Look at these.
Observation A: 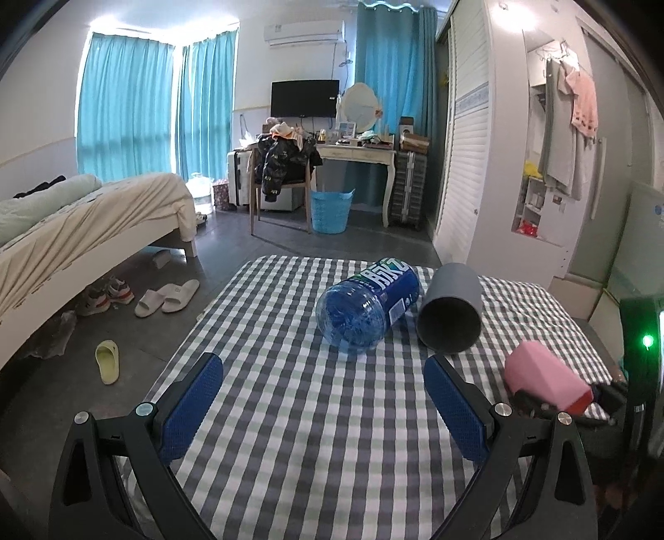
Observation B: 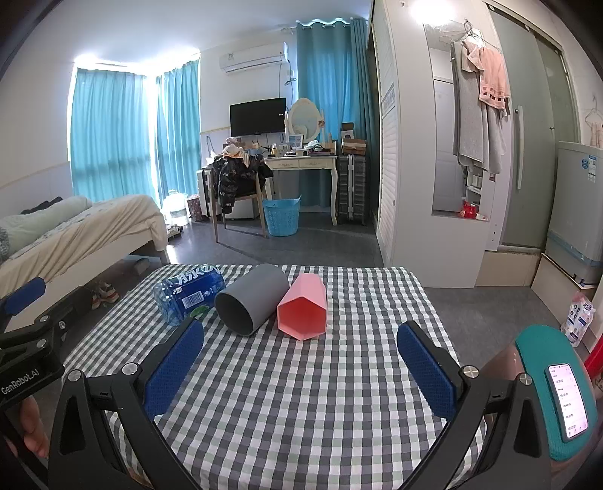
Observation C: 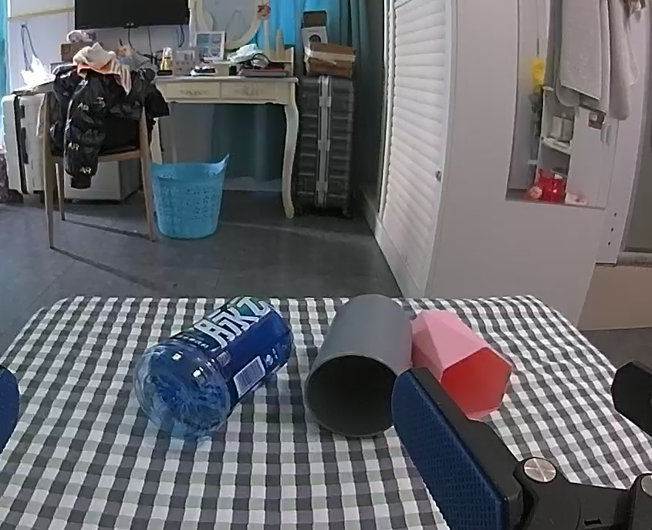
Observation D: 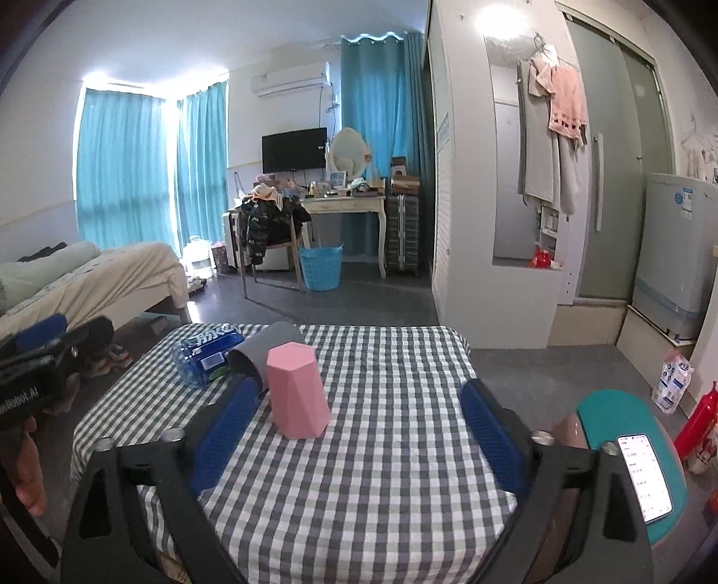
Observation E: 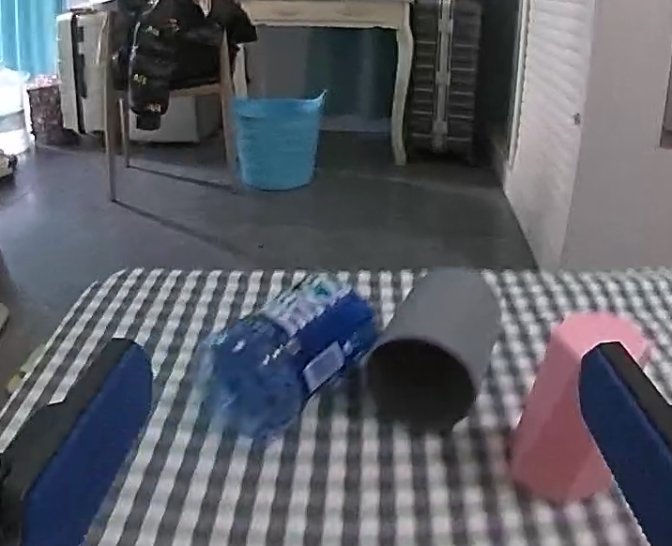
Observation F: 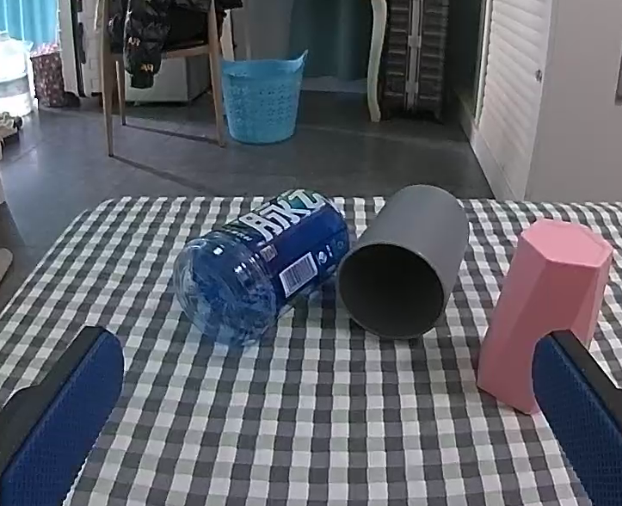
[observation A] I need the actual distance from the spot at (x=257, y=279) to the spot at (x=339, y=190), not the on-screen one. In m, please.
2.45 m
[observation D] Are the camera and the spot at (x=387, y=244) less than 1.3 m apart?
No
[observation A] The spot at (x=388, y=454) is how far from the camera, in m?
0.15 m
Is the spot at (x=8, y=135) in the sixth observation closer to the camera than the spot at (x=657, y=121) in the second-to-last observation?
No
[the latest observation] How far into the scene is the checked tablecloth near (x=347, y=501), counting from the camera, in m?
0.23 m
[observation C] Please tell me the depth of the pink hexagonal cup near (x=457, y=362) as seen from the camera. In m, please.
0.32 m
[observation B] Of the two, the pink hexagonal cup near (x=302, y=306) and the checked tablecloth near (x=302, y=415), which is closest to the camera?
The checked tablecloth
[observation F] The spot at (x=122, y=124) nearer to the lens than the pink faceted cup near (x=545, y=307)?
No
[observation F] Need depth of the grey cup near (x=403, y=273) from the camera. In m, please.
0.37 m
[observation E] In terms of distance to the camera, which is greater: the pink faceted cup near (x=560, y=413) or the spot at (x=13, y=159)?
The spot at (x=13, y=159)
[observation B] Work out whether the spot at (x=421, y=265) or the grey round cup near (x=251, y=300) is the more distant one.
The spot at (x=421, y=265)
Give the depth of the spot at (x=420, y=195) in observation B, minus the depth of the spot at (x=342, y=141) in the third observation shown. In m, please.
-1.28 m
